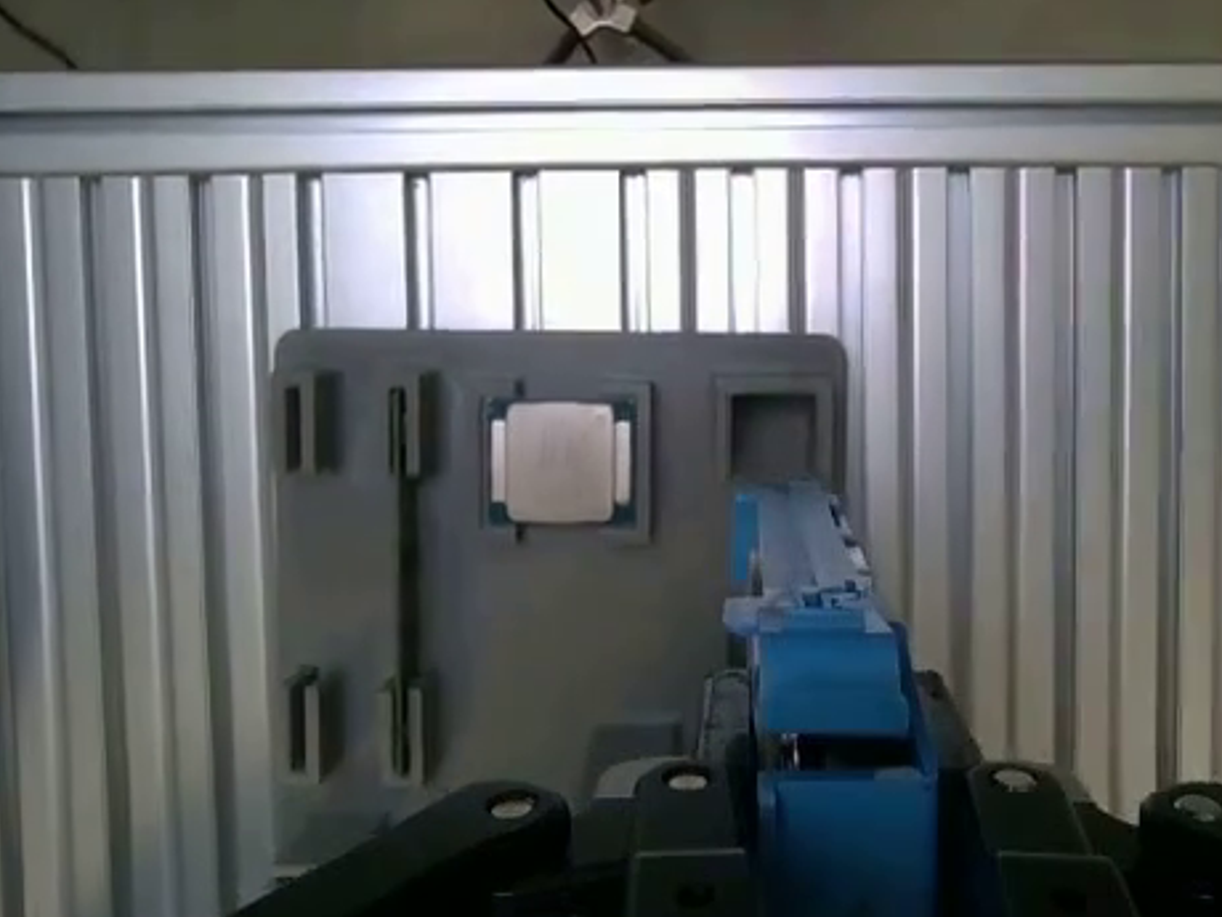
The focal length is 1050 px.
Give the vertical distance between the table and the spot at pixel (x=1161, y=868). 0.29m
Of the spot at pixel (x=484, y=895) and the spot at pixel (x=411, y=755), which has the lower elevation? the spot at pixel (x=411, y=755)
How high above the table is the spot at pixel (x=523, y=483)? 0.02m
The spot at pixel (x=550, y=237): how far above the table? 0.00m
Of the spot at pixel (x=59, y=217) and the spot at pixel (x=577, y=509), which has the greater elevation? the spot at pixel (x=577, y=509)
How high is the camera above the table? 0.38m
